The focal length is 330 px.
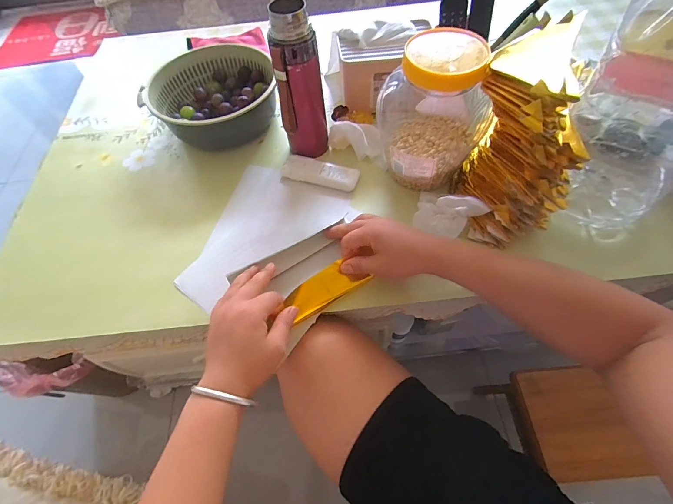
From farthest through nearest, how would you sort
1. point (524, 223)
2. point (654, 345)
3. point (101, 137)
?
point (101, 137) → point (524, 223) → point (654, 345)

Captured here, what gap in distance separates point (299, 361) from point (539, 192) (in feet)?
1.13

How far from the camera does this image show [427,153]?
1.609ft

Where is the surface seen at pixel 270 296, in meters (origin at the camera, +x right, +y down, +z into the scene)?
(-0.073, 0.049, 0.369)

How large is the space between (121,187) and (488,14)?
0.67 metres

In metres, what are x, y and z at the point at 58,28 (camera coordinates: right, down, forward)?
(-1.698, -1.364, 2.030)

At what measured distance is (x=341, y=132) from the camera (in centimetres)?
55.2

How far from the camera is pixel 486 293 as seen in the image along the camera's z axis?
14.16 inches

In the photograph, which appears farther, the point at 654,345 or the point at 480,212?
the point at 480,212

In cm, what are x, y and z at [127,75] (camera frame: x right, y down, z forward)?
(-46.2, -39.0, 73.6)

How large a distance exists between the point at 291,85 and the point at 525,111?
29.6 centimetres

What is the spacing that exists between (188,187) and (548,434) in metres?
0.74

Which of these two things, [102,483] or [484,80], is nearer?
[484,80]

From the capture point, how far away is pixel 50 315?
1.481 feet

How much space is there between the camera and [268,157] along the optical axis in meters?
0.58

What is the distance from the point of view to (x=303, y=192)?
1.749 ft

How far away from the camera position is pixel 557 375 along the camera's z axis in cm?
59.7

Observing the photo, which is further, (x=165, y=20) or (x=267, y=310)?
(x=165, y=20)

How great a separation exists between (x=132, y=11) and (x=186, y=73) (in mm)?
750

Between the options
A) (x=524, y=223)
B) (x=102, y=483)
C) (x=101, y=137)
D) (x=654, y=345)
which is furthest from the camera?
(x=101, y=137)

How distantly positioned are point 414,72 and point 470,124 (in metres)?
0.16

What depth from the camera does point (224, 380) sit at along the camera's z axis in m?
0.32

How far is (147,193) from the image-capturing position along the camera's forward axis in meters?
0.56
